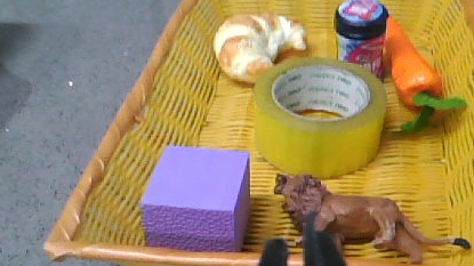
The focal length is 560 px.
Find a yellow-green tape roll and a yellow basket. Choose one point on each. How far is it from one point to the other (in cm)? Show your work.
Yellow-green tape roll: pixel (322, 147), depth ≈ 43.0 cm
Yellow basket: pixel (457, 176), depth ≈ 43.2 cm
Difference in the image plane ≈ 10.6 cm
Depth difference = 43.2 - 43.0 = 0.2 cm
Straight-line distance = √(difference in the image plane² + depth difference²) = √(10.6² + 0.2²) = 10.6 cm
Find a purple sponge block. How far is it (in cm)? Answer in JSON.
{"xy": [195, 202], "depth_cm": 34.9}
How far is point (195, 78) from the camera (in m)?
0.54
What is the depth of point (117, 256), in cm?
32.0
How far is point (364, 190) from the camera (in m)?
0.44
